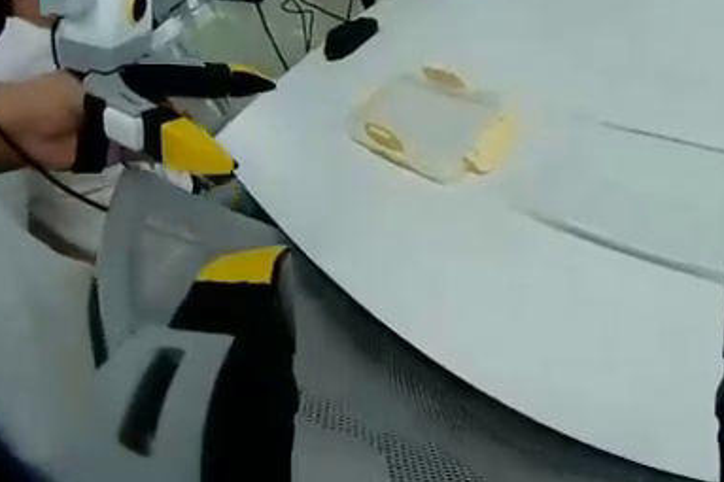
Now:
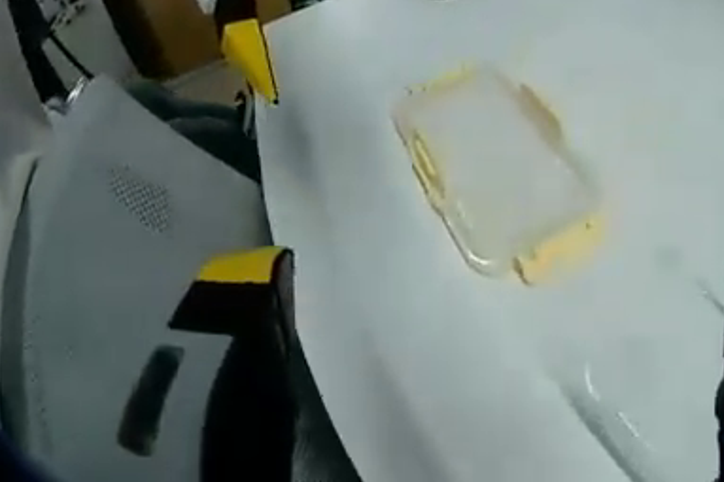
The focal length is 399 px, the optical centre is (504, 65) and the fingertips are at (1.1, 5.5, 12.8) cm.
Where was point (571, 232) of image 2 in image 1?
[492, 127]
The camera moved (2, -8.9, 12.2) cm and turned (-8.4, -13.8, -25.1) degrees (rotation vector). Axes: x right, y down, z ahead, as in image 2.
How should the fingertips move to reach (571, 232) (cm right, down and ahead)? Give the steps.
Same point in image 1: (492, 127)
Lens distortion: too large to triangulate
Depth ~ 24.6 cm
Right of the camera ~ 4.4 cm
Down from the camera ~ 11.1 cm
From the fingertips = (right, down, depth) - fingertips = (4.4, 11.1, 24.6) - (1.1, 5.5, 12.8) = (3.3, 5.6, 11.8) cm
Between the fingers? no
